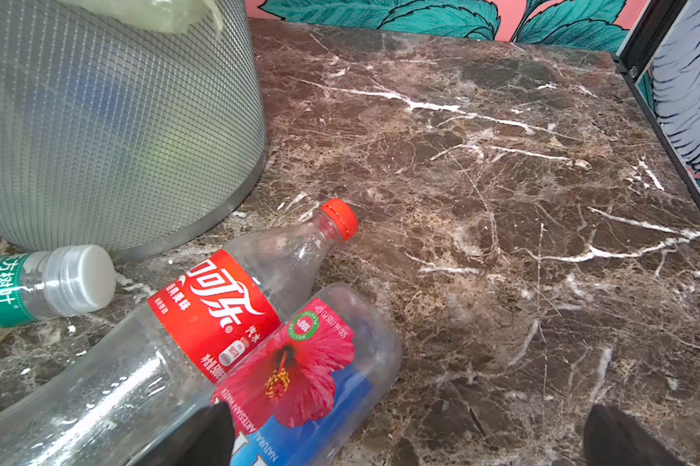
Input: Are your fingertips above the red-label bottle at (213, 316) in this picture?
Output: No.
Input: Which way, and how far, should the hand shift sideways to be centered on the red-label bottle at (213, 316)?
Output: Approximately 10.0 cm left.
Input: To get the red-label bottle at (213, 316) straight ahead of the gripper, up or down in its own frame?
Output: Go down.
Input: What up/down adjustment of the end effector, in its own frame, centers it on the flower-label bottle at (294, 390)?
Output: It's 5.8 cm down.
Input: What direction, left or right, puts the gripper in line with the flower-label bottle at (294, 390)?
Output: Easy: left.
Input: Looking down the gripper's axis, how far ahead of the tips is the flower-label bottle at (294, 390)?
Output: 5.9 cm in the pointing direction.
